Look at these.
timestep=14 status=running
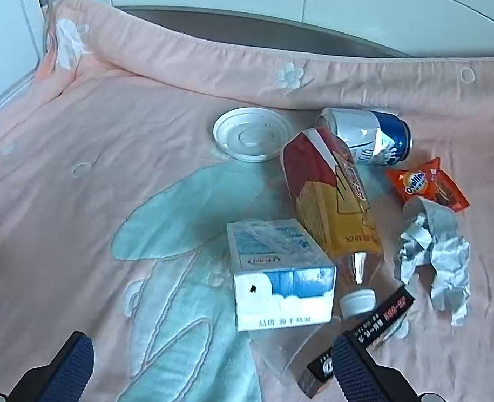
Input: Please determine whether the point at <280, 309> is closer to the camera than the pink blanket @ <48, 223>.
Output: Yes.
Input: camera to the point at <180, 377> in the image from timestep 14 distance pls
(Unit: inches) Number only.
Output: 9.1
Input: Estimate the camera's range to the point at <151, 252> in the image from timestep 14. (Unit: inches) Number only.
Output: 11.9
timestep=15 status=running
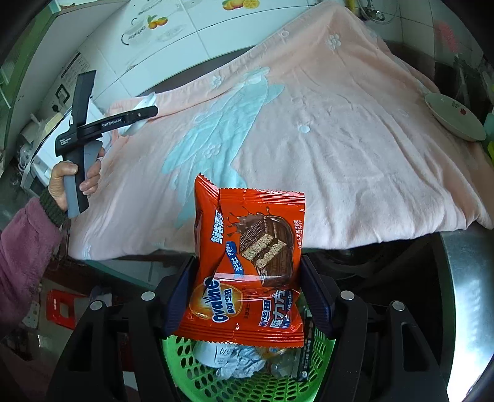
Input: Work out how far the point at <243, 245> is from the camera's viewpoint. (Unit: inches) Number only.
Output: 4.1
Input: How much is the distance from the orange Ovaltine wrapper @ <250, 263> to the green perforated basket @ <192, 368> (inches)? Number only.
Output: 11.6
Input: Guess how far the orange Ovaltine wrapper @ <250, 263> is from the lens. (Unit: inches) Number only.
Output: 4.0
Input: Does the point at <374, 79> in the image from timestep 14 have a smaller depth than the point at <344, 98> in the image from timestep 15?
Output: No.
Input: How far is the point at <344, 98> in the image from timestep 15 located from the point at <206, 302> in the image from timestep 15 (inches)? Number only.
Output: 16.9
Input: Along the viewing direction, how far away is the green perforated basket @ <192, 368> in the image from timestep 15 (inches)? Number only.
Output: 9.2
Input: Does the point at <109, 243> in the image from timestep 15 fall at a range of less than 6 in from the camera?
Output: No.
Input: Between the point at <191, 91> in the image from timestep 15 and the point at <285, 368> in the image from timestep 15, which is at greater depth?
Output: point at <191, 91> in the image from timestep 15
